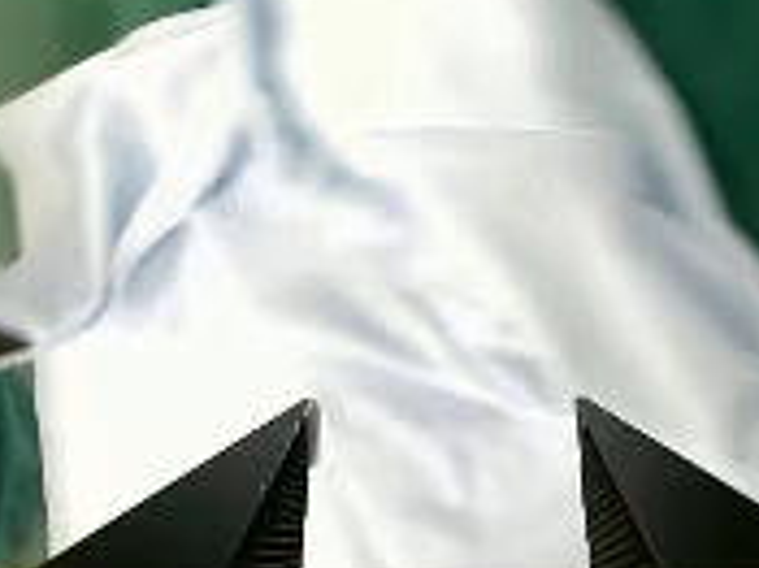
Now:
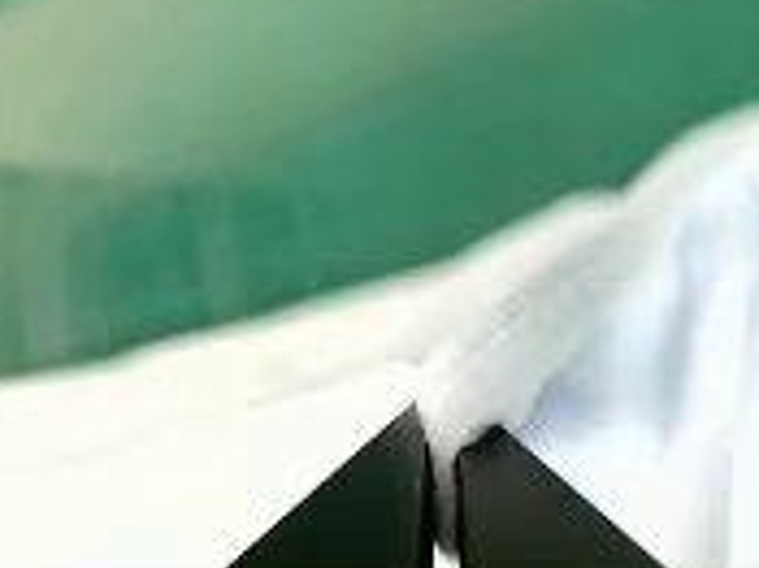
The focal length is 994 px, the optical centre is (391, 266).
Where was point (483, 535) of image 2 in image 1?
on the gripper
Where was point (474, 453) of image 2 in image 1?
on the gripper
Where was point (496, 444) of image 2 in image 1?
on the gripper
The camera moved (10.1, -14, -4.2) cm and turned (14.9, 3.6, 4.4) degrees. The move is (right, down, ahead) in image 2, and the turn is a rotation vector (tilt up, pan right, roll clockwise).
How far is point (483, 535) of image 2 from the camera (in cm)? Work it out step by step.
Match in image 1: it moves with the camera, so can't triangulate
Estimated depth ~ 11.7 cm
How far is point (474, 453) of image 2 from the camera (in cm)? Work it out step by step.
Match in image 1: it moves with the camera, so can't triangulate
Estimated depth ~ 14.1 cm
